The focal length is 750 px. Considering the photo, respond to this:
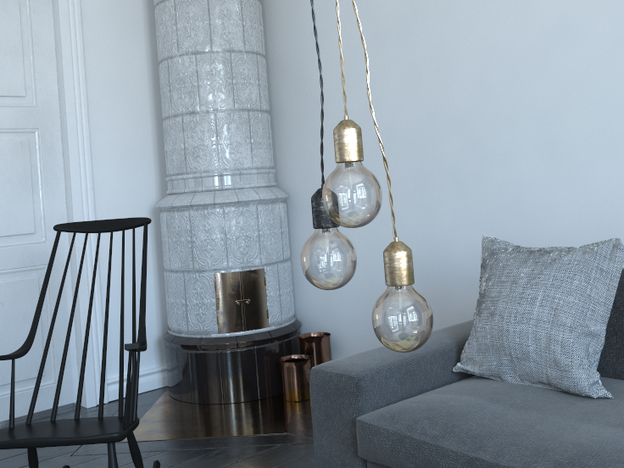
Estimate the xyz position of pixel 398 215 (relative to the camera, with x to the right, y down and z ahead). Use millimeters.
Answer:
(421, -91, 3676)

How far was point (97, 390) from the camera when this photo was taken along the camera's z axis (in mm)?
4041

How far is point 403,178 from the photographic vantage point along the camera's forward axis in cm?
362

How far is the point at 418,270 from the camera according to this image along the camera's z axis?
3.62 metres

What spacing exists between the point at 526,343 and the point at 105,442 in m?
1.31

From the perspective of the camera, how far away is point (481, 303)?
8.44 feet

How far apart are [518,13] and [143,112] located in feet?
7.18

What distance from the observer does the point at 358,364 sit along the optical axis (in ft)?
8.03

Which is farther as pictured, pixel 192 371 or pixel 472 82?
pixel 192 371

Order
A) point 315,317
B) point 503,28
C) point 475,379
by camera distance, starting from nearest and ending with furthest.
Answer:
point 475,379 → point 503,28 → point 315,317

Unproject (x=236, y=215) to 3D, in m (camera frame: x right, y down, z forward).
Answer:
(-0.39, -0.10, 3.87)

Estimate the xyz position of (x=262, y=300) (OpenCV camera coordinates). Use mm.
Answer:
(-260, 345, 3941)

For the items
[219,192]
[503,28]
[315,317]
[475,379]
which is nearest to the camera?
[475,379]

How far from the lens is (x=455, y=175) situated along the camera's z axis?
11.1ft

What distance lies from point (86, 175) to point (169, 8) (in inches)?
39.3

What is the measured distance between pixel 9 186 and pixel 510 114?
249 centimetres

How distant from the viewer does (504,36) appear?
313 centimetres

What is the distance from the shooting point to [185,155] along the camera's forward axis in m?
3.93

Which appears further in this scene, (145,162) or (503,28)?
(145,162)

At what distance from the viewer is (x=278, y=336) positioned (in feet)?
13.0

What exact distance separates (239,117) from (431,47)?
1.09m

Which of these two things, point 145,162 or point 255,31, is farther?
point 145,162

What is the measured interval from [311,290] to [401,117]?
3.79 feet
